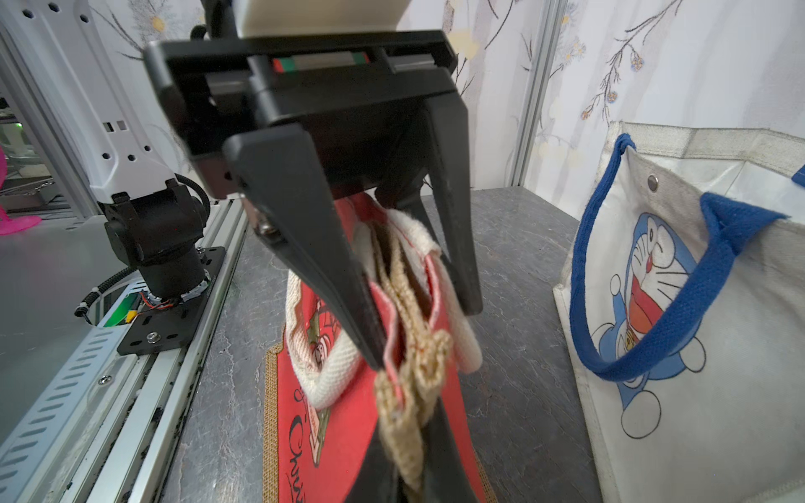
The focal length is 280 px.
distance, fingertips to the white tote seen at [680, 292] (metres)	0.173
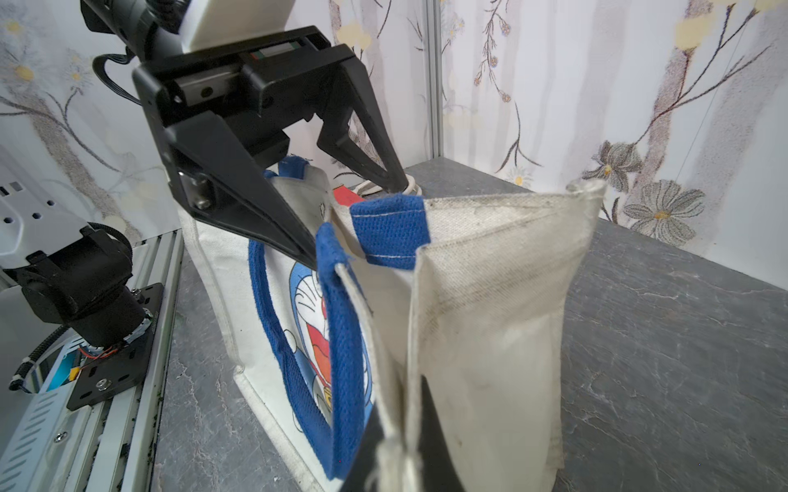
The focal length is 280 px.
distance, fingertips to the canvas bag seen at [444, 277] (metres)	0.041
